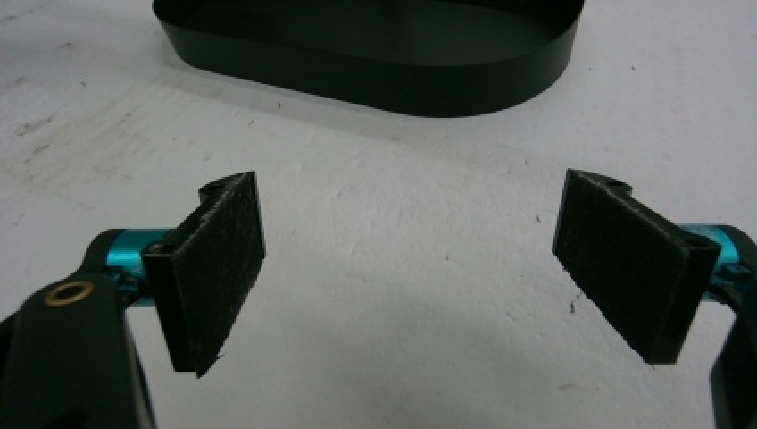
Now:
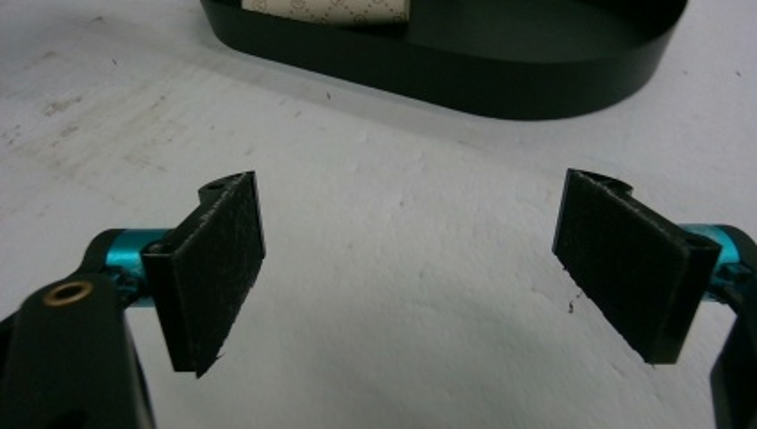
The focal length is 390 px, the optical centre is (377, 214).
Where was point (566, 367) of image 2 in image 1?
[469, 318]
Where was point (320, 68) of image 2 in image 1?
[272, 81]
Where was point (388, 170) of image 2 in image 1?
[329, 167]
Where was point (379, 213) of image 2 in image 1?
[319, 204]
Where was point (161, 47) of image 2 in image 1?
[127, 68]
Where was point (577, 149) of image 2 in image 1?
[493, 139]
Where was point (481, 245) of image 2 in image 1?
[405, 225]
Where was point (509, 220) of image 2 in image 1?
[431, 202]
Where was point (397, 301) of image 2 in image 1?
[331, 275]
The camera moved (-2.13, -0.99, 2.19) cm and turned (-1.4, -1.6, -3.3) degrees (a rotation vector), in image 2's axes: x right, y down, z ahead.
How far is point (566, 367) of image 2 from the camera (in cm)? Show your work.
In image 1: (469, 318)
Lens distortion: small
With the camera's turn undone = (469, 318) rotated by (1.4, 1.6, 3.3) degrees = (474, 314)
Parallax in x = 474 - 566 = -92 px
Pixels from centre = 474 - 377 = 97 px
Depth = (focal length · move right - pixels from centre · move ahead) / parallax = (390 · (-2.13) - 97 · 2.19) / (-92) = (-830.7 - 212.43) / (-92) = -1043.13 / (-92) = 11.3 cm
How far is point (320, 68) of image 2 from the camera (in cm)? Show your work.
In image 1: (272, 81)
Lens distortion: small
With the camera's turn undone = (272, 81) rotated by (1.4, 1.6, 3.3) degrees = (291, 66)
Parallax in x = 291 - 320 = -29 px
Pixels from centre = 291 - 377 = -86 px
Depth = (focal length · move right - pixels from centre · move ahead) / parallax = (390 · (-2.13) - (-86) · 2.19) / (-29) = (-830.7 - (-188.34)) / (-29) = -642.36 / (-29) = 22.2 cm
